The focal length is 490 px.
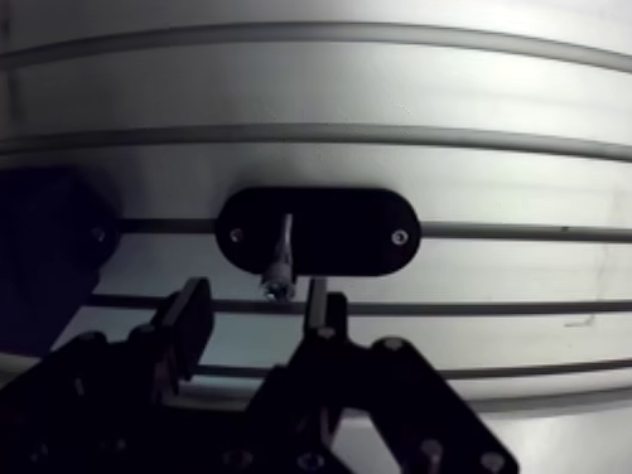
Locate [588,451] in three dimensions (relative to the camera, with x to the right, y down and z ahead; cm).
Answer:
(21.0, 16.8, 30.5)

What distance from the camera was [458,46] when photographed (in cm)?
21.3

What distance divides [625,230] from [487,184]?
0.323 ft

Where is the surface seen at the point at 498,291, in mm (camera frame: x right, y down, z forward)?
(104, 31, 262)

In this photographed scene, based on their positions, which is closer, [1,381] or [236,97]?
[236,97]

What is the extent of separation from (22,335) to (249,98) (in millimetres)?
163

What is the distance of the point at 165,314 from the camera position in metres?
0.152

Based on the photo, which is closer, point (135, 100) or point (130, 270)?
point (135, 100)

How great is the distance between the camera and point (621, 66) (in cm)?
20.9

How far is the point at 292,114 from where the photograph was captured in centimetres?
22.7

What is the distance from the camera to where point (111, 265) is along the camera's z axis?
0.879 feet

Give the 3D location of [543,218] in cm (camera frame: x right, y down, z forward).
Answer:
(12.3, -1.1, 24.3)

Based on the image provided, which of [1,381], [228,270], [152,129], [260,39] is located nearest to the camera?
[260,39]

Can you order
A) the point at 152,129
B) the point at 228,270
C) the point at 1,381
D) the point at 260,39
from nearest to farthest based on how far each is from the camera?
1. the point at 260,39
2. the point at 152,129
3. the point at 228,270
4. the point at 1,381

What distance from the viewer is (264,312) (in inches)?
10.88

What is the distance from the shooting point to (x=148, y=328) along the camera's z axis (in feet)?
0.437

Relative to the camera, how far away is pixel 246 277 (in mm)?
266

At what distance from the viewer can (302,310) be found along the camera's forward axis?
274 millimetres

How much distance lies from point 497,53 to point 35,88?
0.241 metres

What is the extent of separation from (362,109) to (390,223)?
0.189 ft

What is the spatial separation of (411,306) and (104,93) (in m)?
0.208

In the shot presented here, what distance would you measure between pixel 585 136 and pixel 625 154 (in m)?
0.033

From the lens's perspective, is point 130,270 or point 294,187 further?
point 130,270
